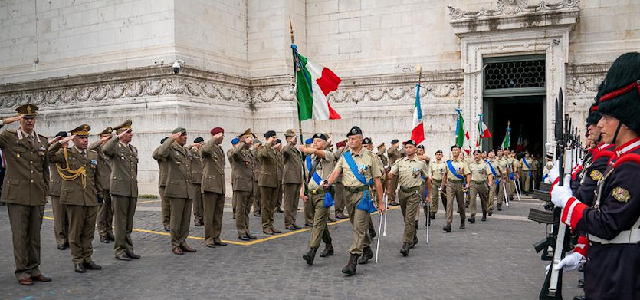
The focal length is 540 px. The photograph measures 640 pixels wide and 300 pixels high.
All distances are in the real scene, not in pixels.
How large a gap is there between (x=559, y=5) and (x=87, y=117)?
16564 mm

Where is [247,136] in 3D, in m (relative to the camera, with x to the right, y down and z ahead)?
(-1.42, -0.25, 10.62)

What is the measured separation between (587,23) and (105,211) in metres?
16.4

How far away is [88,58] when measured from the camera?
19.8m

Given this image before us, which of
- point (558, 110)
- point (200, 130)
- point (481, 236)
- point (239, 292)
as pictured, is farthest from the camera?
point (200, 130)

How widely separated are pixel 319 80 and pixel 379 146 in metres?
7.68

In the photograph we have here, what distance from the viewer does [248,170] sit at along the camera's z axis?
11051 mm

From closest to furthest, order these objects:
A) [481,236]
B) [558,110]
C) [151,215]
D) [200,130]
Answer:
[558,110] < [481,236] < [151,215] < [200,130]

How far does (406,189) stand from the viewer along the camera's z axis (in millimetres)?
9284

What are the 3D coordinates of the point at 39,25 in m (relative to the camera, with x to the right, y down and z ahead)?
(-10.91, -4.83, 21.24)

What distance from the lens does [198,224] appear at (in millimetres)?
12103

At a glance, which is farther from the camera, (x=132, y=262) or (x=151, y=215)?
(x=151, y=215)

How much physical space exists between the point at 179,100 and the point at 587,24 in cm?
1396

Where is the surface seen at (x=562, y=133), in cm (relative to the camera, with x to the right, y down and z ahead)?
(215, -14, 478)

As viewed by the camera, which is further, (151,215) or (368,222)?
(151,215)

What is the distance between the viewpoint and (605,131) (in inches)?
141

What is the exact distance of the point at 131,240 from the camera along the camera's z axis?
968cm

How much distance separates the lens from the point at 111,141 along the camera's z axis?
8.46m

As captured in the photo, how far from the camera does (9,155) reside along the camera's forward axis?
715 cm

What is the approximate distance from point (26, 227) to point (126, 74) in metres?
12.2

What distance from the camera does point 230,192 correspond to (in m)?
18.7

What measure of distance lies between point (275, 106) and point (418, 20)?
249 inches

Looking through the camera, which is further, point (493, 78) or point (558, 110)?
point (493, 78)
